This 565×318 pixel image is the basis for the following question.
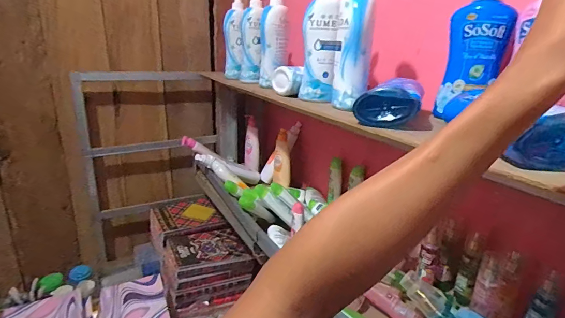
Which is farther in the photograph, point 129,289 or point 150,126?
point 150,126

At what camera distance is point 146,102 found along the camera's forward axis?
47.34 inches

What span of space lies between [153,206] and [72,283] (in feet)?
1.171

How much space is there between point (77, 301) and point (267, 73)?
2.543ft

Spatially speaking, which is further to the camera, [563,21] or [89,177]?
[89,177]

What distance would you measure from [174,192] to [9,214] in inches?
24.13

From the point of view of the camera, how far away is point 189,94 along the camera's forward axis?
4.164 ft

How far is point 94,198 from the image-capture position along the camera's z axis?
133.1cm

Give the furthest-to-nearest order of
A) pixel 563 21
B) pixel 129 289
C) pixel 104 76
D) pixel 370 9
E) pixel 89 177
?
pixel 89 177, pixel 104 76, pixel 129 289, pixel 370 9, pixel 563 21

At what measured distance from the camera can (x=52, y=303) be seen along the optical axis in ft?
2.721

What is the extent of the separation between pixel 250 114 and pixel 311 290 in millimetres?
1058

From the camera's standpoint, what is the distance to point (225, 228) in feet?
3.888

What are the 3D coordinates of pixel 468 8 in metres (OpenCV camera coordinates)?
(0.312, -0.253, 0.552)

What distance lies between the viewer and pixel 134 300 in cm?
89.5

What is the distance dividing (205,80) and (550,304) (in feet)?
3.828

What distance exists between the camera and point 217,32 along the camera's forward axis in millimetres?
1297

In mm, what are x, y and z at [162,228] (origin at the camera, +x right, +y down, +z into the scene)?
(-436, 252, 1192)

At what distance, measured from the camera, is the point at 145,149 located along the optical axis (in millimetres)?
1212

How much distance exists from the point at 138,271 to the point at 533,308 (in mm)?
1117

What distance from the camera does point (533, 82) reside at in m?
0.213

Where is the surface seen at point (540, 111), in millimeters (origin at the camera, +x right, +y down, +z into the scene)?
(171, -32, 218)

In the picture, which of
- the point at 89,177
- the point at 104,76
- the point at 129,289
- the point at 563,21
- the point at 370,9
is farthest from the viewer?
the point at 89,177

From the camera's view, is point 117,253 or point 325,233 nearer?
point 325,233
